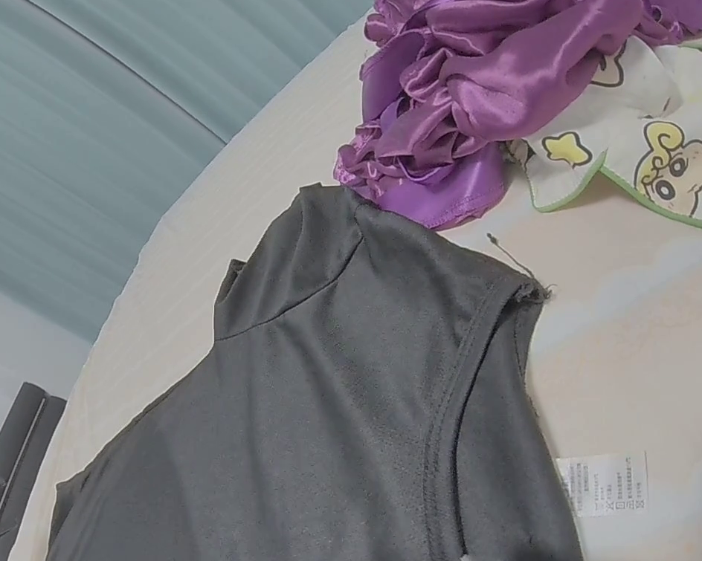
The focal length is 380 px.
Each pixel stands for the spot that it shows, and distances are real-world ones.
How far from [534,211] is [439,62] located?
93mm

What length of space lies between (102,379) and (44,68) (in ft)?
4.69

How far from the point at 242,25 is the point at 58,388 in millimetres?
2156

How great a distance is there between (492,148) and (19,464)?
2.33 metres

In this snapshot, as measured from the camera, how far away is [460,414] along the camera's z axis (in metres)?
0.15

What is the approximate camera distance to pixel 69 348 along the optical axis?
2006 millimetres

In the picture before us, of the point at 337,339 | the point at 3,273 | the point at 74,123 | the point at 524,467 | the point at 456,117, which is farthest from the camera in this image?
the point at 3,273

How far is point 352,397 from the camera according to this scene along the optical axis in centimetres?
18.8

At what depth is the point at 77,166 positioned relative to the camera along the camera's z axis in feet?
4.87

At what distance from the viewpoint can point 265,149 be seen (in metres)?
0.73

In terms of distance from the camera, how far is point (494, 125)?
0.17 metres

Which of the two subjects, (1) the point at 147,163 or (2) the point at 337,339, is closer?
(2) the point at 337,339

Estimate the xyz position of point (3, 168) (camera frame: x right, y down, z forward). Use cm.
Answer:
(-158.2, -64.5, 138.6)

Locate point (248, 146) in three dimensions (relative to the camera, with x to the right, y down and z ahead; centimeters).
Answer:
(-23.7, -33.3, 92.0)

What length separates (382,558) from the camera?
12.2cm

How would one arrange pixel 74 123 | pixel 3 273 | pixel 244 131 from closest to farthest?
pixel 244 131 < pixel 74 123 < pixel 3 273

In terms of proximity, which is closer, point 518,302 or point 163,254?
point 518,302

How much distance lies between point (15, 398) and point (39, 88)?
5.478ft

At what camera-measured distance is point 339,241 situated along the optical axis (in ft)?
0.91

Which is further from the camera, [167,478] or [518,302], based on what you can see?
[167,478]

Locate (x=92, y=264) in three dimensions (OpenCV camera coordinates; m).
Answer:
(-1.387, -0.147, 1.831)

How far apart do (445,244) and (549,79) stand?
8.6 cm

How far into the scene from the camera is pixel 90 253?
1.78m
